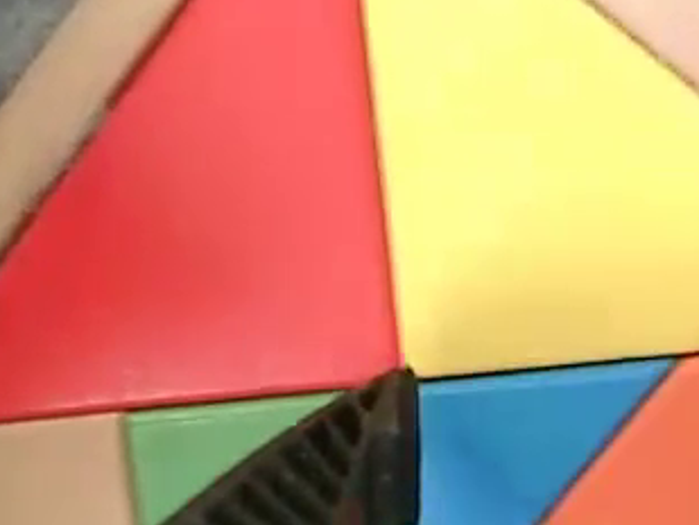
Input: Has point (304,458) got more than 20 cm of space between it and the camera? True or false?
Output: False
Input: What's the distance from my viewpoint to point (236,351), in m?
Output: Roughly 0.136 m
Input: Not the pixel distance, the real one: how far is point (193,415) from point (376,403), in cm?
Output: Roughly 3.1 cm
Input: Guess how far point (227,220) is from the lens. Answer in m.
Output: Roughly 0.133 m
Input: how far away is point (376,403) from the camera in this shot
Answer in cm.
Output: Roughly 11.8 cm
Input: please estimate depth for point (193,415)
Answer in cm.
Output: Roughly 13.8 cm
